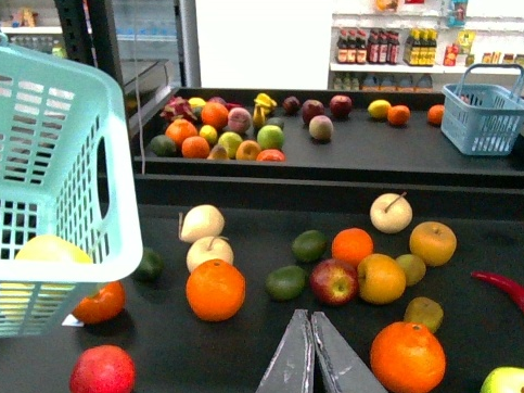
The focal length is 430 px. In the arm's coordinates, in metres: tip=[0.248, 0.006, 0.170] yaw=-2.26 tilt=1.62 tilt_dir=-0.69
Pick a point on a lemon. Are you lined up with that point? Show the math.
Lemon: pixel (51, 252)
Spot straight below the gripper: below the image
Gap right in the image ≈ -0.228 m
Gap up in the image ≈ 0.292 m
Image right, in the arm's axes = (cos(yaw), sin(yaw)) = (cos(-2.26), sin(-2.26)) = (-0.636, -0.772)
Image up, in the arm's axes = (-sin(yaw), cos(yaw)) = (0.772, -0.636)
Move = gap right × image right + gap up × image up = -0.228 × (-0.636, -0.772) + 0.292 × (0.772, -0.636) = (0.370, -0.010) m
New position = tip + move = (0.248, 0.006) + (0.370, -0.010) = (0.618, -0.004) m
Length of the move = √(0.370² + (-0.010)²) = 0.370 m
Lined up (within 0.02 m)? 0.370 ≥ 0.02, so no
